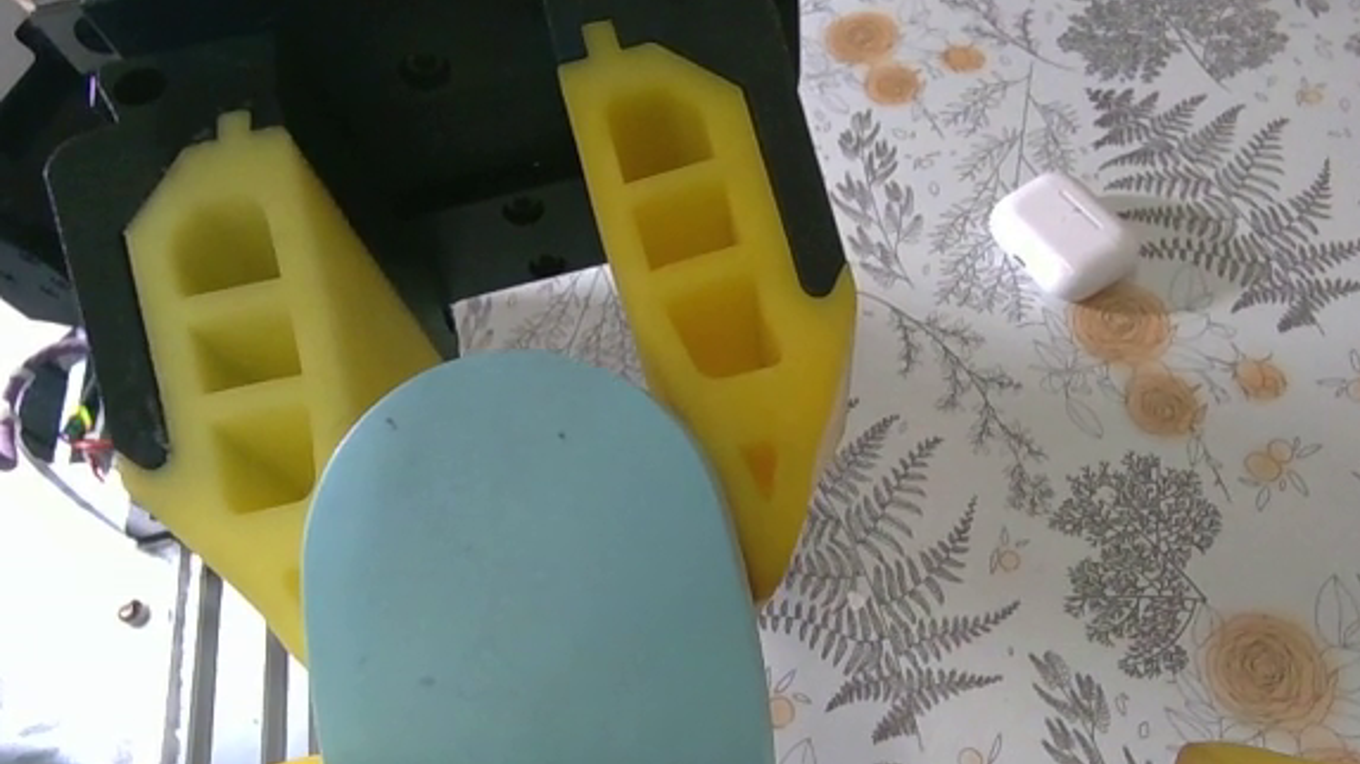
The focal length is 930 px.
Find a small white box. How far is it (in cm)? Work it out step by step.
Location: (1052, 224)
Edges: (1017, 190), (1111, 284)
Apparent size = sqrt((1111 - 1017)^2 + (284 - 190)^2) = 133 px
Physical size: about 5.7 cm
Depth = focal length * physical size / apparent size = 930 * 5.7 / 133 = 39.9 cm
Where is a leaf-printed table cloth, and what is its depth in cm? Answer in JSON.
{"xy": [1199, 504], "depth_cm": 34.0}
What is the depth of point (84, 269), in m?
0.099
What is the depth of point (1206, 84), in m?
0.439
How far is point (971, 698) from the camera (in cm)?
31.8
